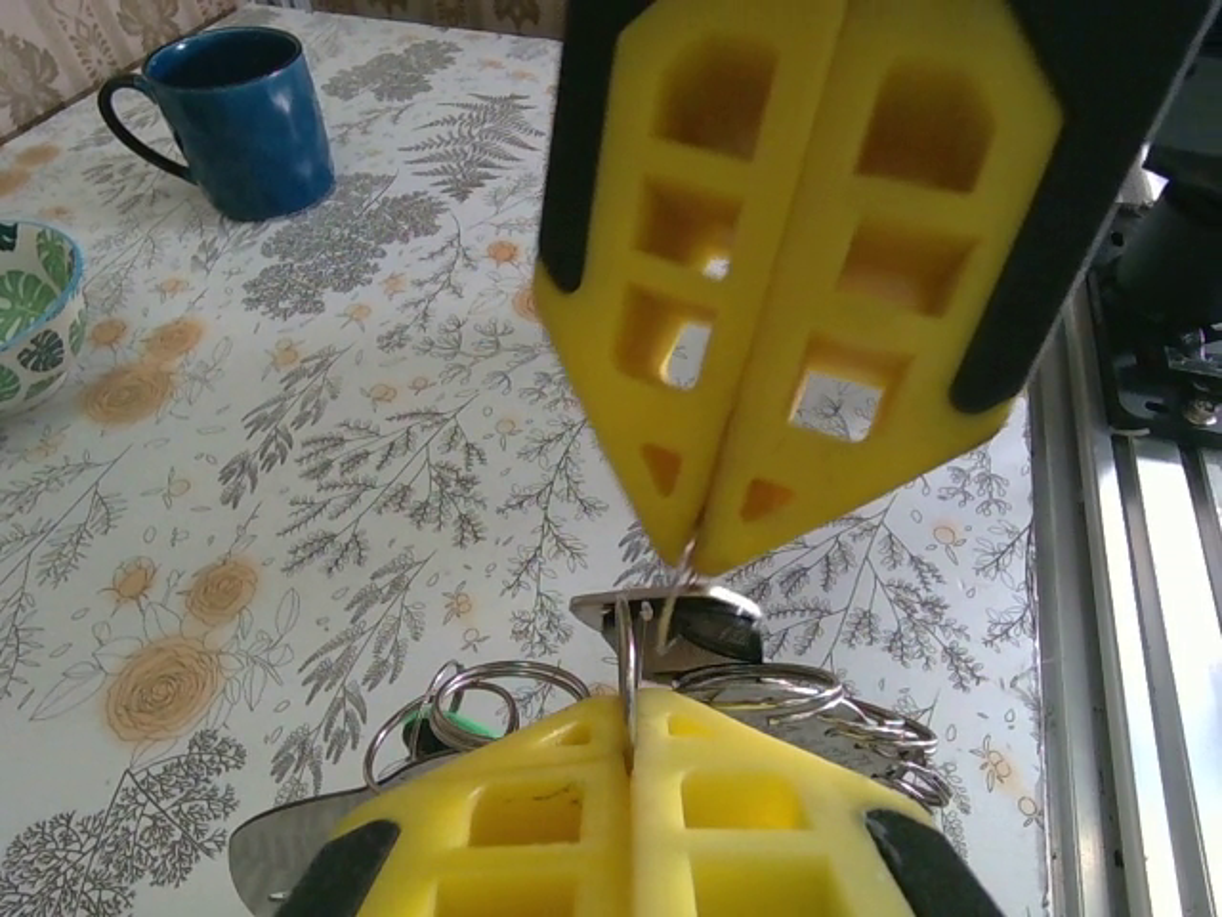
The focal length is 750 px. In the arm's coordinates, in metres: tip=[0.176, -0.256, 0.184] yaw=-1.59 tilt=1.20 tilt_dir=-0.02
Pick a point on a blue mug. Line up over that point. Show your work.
Blue mug: pixel (235, 96)
Going straight down, the gripper lands: below the picture
Gap right in the picture ~ -0.211 m
Gap up in the picture ~ 0.386 m
Picture right, in the arm's axes = (cos(yaw), sin(yaw)) = (cos(-1.59), sin(-1.59)) = (-0.019, -1.000)
Picture up, in the arm's axes = (-sin(yaw), cos(yaw)) = (1.000, -0.019)
Move = gap right * picture right + gap up * picture up = -0.211 * (-0.019, -1.000) + 0.386 * (1.000, -0.019) = (0.390, 0.204) m
New position = tip + move = (0.176, -0.256) + (0.390, 0.204) = (0.566, -0.052) m
Distance to move = sqrt(0.390**2 + 0.204**2) = 0.440 m
Already lined up (within 0.02 m)? 0.440 >= 0.02, so no
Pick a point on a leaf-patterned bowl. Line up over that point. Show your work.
Leaf-patterned bowl: pixel (41, 258)
Going straight down, the gripper lands: below the picture
Gap right in the picture ~ -0.296 m
Gap up in the picture ~ 0.292 m
Picture right, in the arm's axes = (cos(yaw), sin(yaw)) = (cos(-1.59), sin(-1.59)) = (-0.019, -1.000)
Picture up, in the arm's axes = (-sin(yaw), cos(yaw)) = (1.000, -0.019)
Move = gap right * picture right + gap up * picture up = -0.296 * (-0.019, -1.000) + 0.292 * (1.000, -0.019) = (0.298, 0.290) m
New position = tip + move = (0.176, -0.256) + (0.298, 0.290) = (0.474, 0.034) m
Distance to move = sqrt(0.298**2 + 0.290**2) = 0.416 m
Already lined up (within 0.02 m)? 0.416 >= 0.02, so no
